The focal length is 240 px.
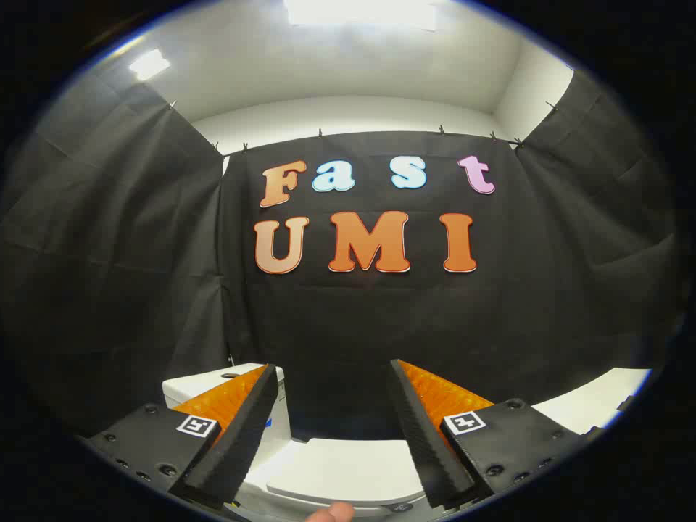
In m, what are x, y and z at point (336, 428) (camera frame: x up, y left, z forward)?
(-0.989, 0.046, 0.929)

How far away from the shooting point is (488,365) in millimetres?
873

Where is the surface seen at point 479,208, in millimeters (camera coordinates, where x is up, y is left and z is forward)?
(328, -706, 1107)

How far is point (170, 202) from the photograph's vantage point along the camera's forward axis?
3.500ft

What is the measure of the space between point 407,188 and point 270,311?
103.2 centimetres

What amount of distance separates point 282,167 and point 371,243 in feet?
2.84

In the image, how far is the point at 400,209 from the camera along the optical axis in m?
1.16

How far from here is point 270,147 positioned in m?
1.53

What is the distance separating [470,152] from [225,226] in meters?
1.67

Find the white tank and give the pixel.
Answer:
[206, 384]

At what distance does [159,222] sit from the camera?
97.6cm

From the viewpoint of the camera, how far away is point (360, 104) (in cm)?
172.0

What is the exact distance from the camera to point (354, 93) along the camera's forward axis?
71.02 inches

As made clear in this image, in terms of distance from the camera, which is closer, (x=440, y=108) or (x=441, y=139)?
(x=441, y=139)

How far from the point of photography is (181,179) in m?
1.17

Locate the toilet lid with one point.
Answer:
(346, 471)

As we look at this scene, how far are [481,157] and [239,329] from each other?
188.6 centimetres

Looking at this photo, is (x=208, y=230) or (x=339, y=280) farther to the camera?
(x=208, y=230)
